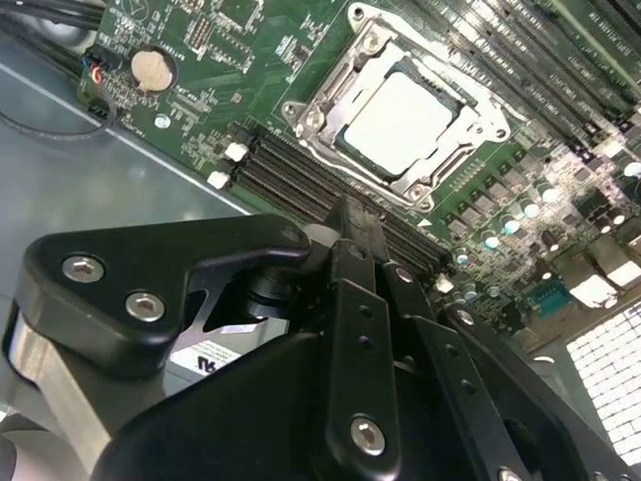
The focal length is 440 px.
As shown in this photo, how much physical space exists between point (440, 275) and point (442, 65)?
125 millimetres

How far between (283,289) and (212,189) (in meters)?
0.160

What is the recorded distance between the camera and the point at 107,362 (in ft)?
0.223

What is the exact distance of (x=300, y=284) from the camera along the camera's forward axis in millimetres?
112

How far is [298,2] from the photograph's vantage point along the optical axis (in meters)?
0.199

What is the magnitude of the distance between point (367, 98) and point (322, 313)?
5.90 inches

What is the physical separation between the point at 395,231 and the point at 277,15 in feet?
0.447

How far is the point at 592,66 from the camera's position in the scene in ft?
0.669

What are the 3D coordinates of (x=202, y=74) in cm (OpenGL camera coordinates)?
(-6.0, 8.5, -22.1)

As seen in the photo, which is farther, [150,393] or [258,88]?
[258,88]

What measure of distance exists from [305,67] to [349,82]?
24 millimetres

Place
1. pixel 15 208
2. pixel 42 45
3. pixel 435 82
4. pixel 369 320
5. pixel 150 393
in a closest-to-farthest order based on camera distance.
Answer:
pixel 150 393 → pixel 369 320 → pixel 15 208 → pixel 435 82 → pixel 42 45

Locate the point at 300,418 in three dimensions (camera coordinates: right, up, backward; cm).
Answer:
(-0.3, -2.8, -6.8)

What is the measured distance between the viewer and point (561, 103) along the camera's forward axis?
21.3cm

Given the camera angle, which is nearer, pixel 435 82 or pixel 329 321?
pixel 329 321

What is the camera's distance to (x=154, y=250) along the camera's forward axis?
83 millimetres

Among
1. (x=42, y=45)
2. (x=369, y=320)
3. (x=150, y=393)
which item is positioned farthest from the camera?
(x=42, y=45)

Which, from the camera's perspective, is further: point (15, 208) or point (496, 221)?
point (496, 221)

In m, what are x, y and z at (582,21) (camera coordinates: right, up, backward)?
(0.118, 0.099, -0.194)

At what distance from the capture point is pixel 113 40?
8.45 inches

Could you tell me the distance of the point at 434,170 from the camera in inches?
9.41

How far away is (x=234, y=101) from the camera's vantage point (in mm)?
228

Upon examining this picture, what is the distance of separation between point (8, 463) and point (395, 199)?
243 millimetres
